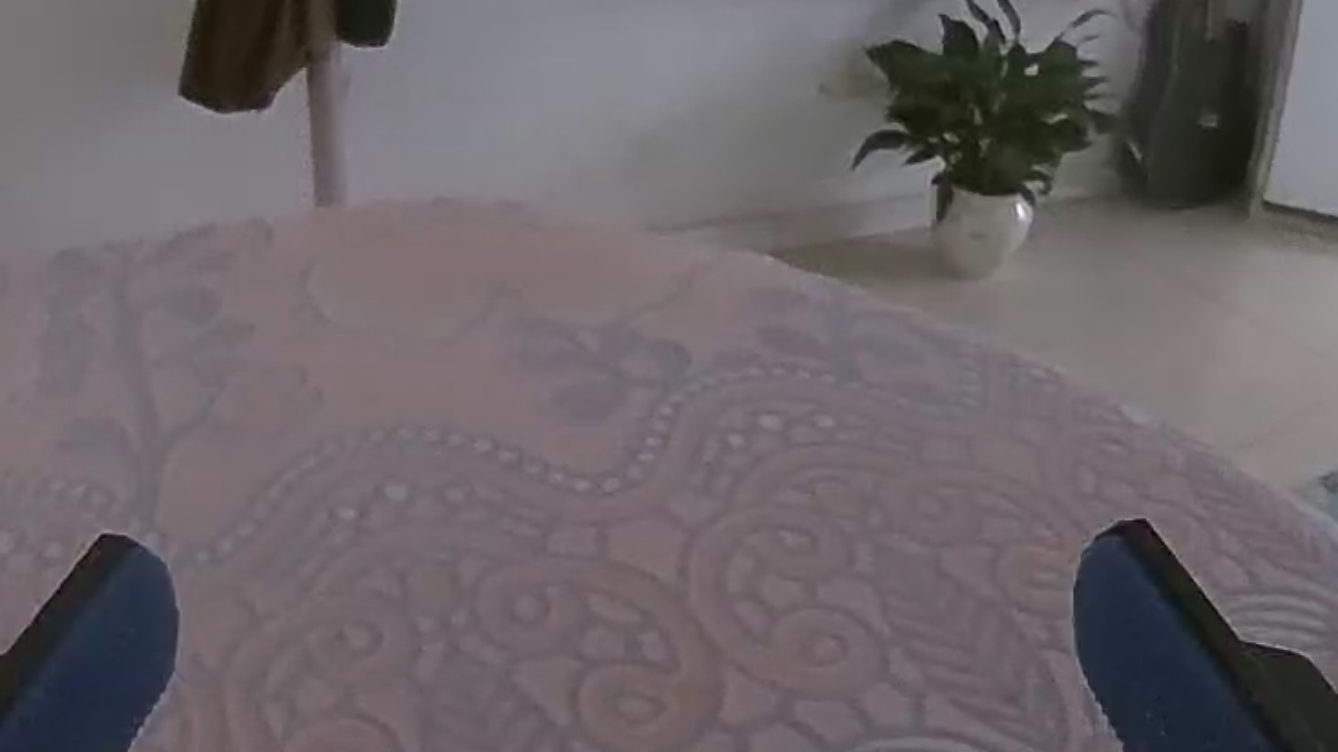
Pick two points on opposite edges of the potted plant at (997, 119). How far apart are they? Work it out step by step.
Actual size: about 38.9 cm
Endpoints: (890, 41), (1059, 165)
Apparent size = sqrt((1059 - 890)^2 + (165 - 41)^2) = 210 px
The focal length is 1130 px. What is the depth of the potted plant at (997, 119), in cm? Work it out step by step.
Depth = focal length * actual size / apparent size = 1130 * 38.9 / 210 = 209.3 cm
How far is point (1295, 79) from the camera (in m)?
2.30
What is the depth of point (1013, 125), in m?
1.94
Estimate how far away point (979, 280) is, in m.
2.07
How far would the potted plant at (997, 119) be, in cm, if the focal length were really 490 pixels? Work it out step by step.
Depth = focal length * actual size / apparent size = 490 * 38.9 / 210 = 90.8 cm
